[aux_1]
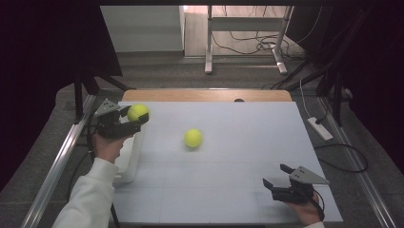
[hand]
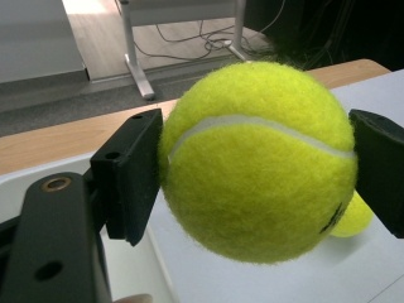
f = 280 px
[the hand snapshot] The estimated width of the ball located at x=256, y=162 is 6.8 cm.
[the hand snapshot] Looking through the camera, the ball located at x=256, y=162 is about 7.9 cm away.
